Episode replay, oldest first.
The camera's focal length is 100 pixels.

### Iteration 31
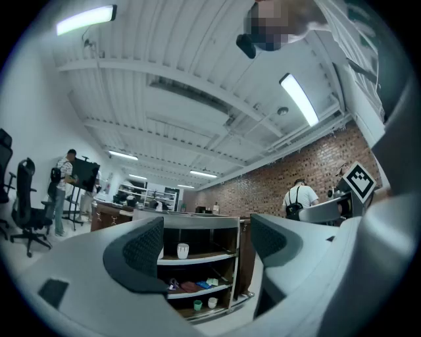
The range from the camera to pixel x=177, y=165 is 4.53 m.

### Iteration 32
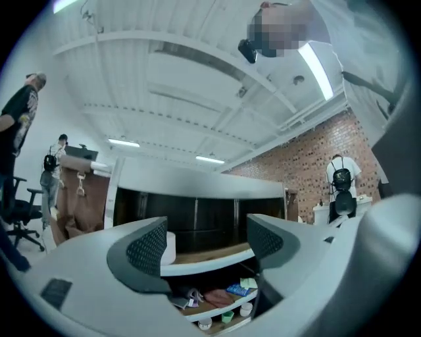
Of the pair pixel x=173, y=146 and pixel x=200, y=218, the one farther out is pixel x=173, y=146.
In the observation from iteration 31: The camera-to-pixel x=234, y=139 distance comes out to 2.30 m.
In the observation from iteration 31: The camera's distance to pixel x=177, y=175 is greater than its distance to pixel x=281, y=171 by 2.78 m.
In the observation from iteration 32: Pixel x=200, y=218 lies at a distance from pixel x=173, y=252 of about 0.44 m.
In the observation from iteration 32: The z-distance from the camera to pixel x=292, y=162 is 2.15 m.
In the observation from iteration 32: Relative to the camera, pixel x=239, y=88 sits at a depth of 1.31 m.
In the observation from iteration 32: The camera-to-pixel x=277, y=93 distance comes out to 1.38 m.
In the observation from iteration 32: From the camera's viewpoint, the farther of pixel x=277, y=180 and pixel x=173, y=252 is pixel x=277, y=180.
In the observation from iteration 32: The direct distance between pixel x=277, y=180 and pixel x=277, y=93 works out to 2.18 m.
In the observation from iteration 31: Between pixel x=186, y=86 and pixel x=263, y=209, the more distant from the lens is pixel x=263, y=209.
